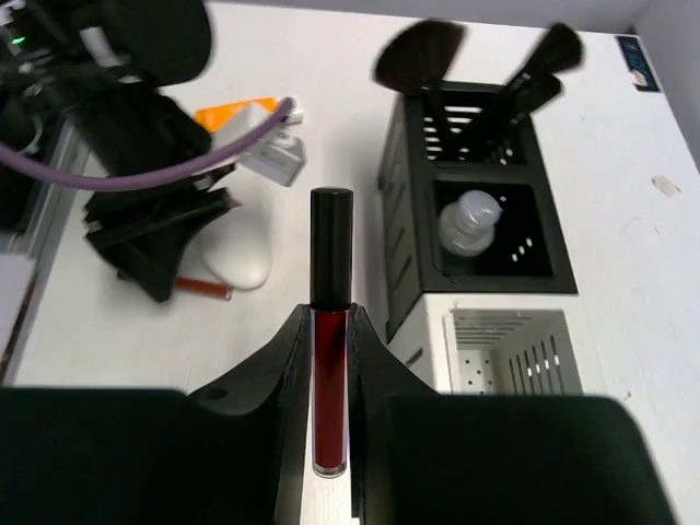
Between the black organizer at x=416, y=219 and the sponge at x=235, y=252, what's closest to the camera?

That would be the black organizer.

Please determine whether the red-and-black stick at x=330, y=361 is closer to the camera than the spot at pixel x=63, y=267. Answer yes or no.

Yes.

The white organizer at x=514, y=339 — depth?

0.328 meters or so.

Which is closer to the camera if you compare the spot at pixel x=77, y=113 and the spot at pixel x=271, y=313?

Pretty sure it's the spot at pixel x=77, y=113.

